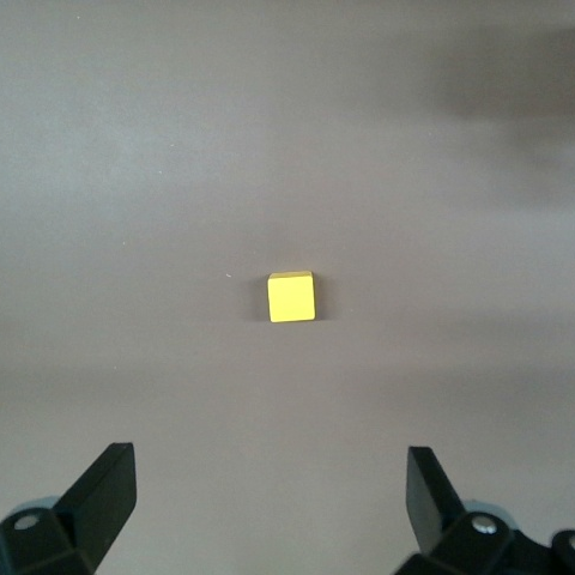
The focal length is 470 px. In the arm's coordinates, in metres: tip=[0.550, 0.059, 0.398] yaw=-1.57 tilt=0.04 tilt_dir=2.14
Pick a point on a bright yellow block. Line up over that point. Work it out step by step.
Bright yellow block: pixel (291, 288)
Going straight down, the gripper lands at: (303, 299)
Offset right in the image ≈ -0.013 m
Offset up in the image ≈ 0.013 m
Image right, in the arm's axes = (cos(yaw), sin(yaw)) = (cos(-1.57), sin(-1.57)) = (0.001, -1.000)
Image up, in the arm's axes = (-sin(yaw), cos(yaw)) = (1.000, 0.001)
Move = offset right · image right + offset up · image up = -0.013 · (0.001, -1.000) + 0.013 · (1.000, 0.001) = (0.013, 0.013) m
New position = tip + move = (0.550, 0.059) + (0.013, 0.013) = (0.563, 0.072) m
Length of the move = √(0.013² + 0.013²) = 0.018 m
Lined up already (within 0.02 m)? 0.018 < 0.02, so yes
